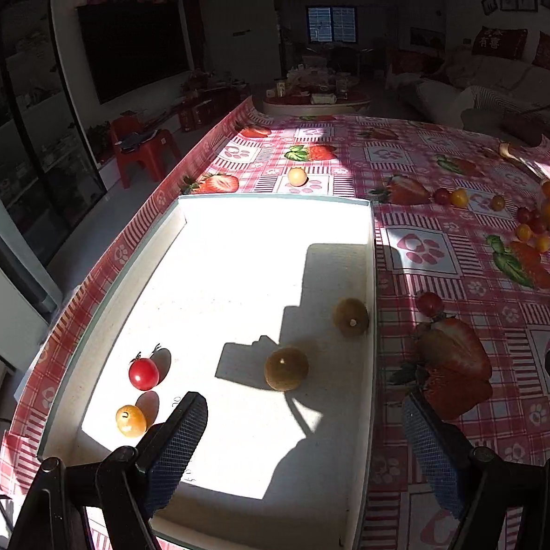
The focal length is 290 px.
Input: Sliding the brown fruit at [286, 368] toward the red cherry tomato at [144, 372]? Push it left or right, as the camera sees it?
Output: left
Input: If you walked around to the far side and faced the camera, would the red cherry tomato at [144, 372] be on your left or right relative to the brown fruit at [286, 368]?
Output: right
